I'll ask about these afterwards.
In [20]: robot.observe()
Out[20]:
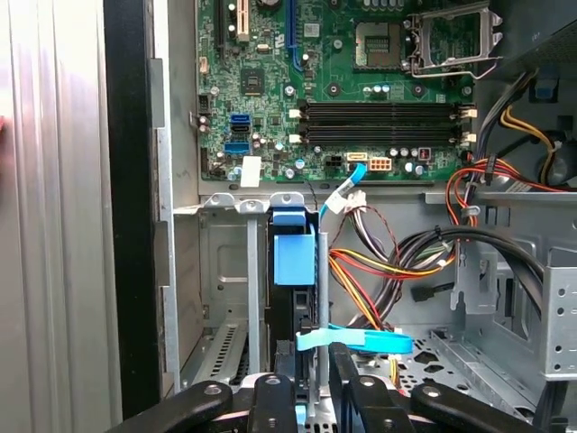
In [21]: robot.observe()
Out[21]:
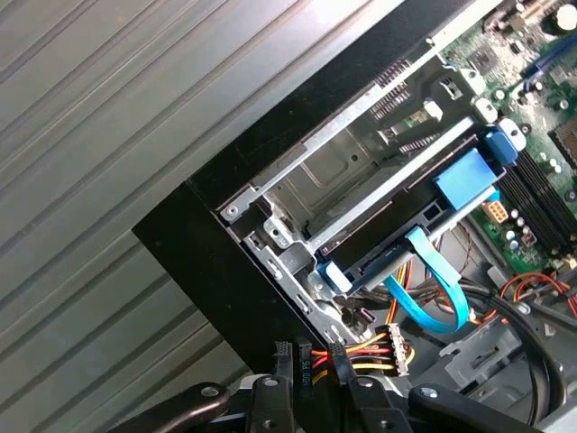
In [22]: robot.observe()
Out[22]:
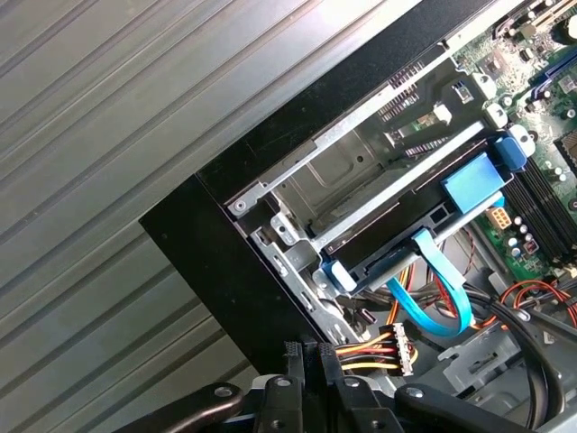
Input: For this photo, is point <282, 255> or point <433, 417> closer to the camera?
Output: point <433, 417>
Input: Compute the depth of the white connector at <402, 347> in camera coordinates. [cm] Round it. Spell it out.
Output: seventeen centimetres
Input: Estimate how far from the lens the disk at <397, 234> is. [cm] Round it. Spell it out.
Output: nineteen centimetres
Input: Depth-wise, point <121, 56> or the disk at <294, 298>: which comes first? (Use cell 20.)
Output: point <121, 56>
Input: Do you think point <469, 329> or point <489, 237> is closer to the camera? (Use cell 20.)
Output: point <489, 237>
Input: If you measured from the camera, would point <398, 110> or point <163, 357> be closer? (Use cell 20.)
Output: point <163, 357>
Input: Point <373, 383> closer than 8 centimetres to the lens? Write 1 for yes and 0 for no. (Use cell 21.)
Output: 0
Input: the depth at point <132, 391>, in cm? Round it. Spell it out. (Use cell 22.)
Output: thirty-six centimetres
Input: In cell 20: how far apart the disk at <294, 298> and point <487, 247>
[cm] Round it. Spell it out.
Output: eighteen centimetres
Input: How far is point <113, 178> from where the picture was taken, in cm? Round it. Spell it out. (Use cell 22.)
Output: thirty-four centimetres
